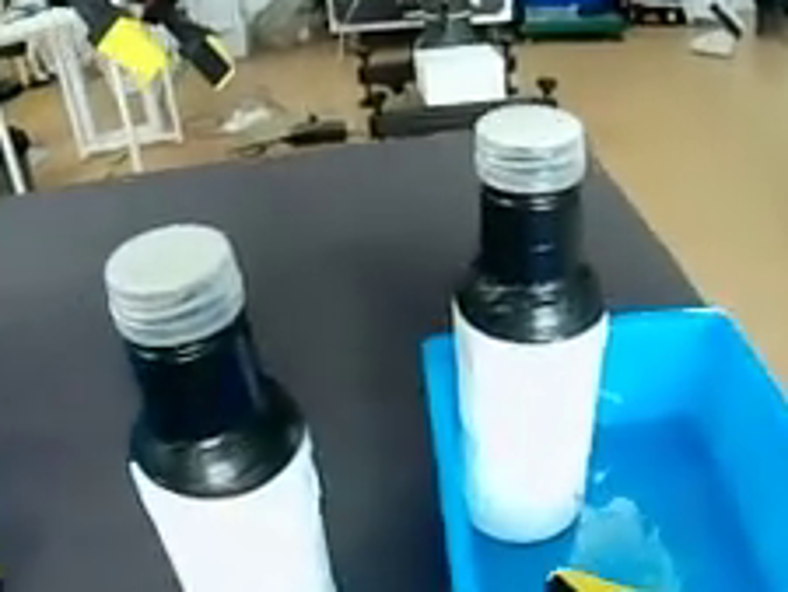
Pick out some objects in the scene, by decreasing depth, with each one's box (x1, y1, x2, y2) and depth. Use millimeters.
1. white stool: [46, 11, 182, 172]; 3147 mm
2. black bottle: [455, 105, 609, 543]; 271 mm

